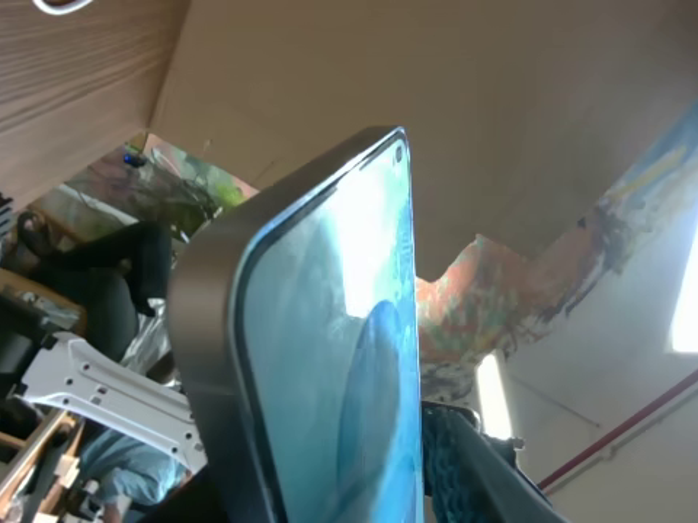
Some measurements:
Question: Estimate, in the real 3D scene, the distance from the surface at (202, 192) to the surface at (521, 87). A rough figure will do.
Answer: 2126 millimetres

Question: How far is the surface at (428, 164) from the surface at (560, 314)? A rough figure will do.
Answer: 2099 millimetres

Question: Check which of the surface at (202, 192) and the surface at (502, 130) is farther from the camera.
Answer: the surface at (202, 192)

